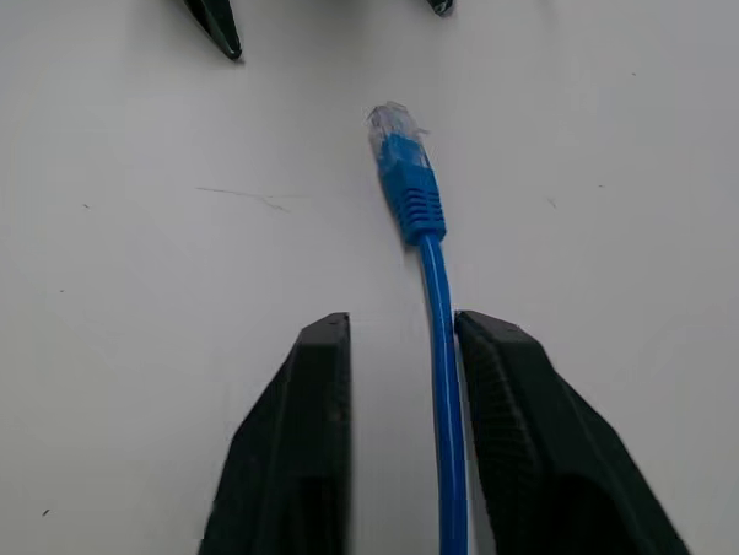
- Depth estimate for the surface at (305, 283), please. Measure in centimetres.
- 11.1 cm
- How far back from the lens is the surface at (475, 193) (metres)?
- 0.131 m
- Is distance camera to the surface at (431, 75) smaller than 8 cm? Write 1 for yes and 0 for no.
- 0
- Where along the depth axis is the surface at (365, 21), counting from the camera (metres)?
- 0.163 m
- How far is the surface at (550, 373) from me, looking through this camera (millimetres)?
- 71 mm
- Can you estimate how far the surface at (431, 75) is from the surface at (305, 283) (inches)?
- 3.4 in
